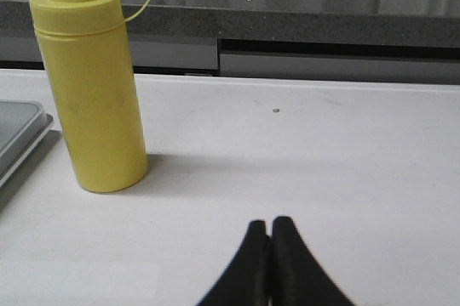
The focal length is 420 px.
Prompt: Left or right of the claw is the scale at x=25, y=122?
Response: left

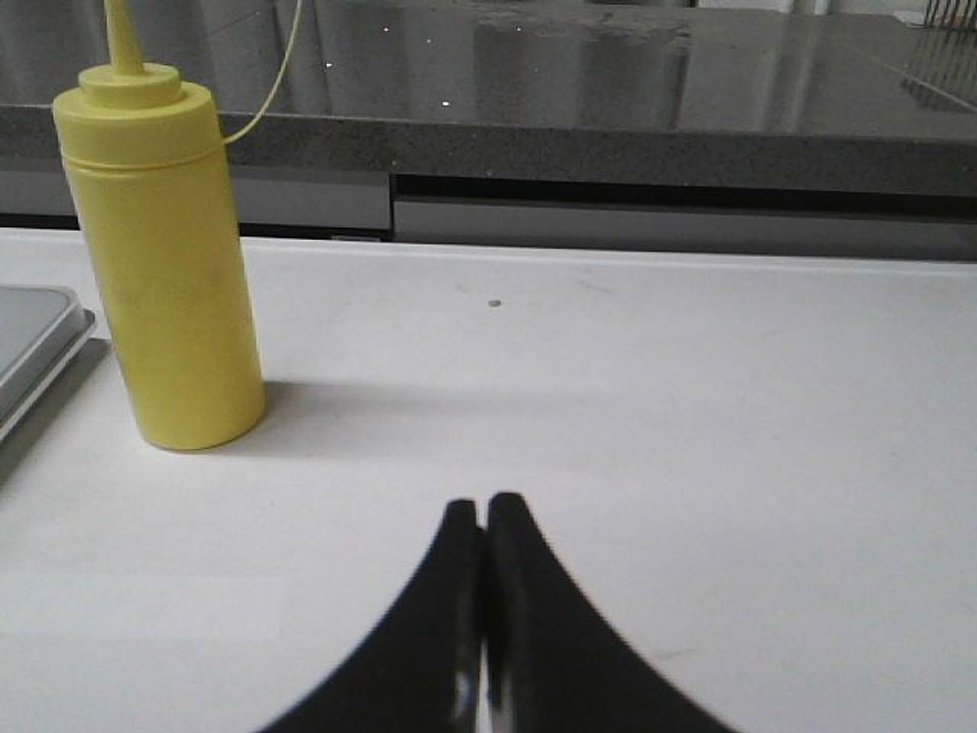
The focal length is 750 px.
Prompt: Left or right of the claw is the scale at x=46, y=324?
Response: left

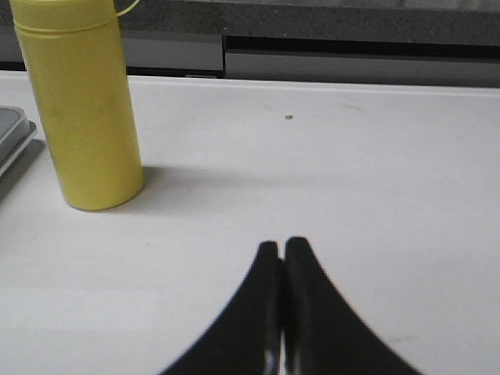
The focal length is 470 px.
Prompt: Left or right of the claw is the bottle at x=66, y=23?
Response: left

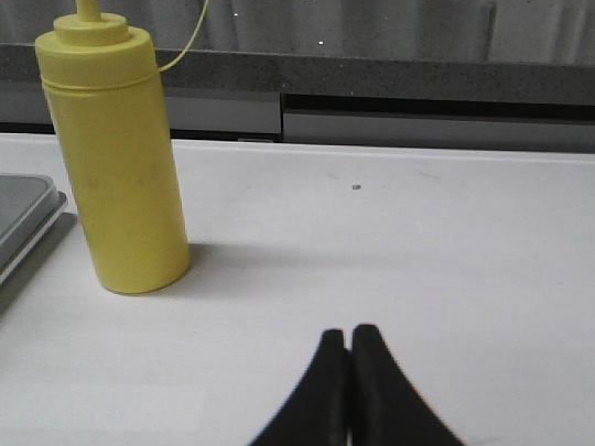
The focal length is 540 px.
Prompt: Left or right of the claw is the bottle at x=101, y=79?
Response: left

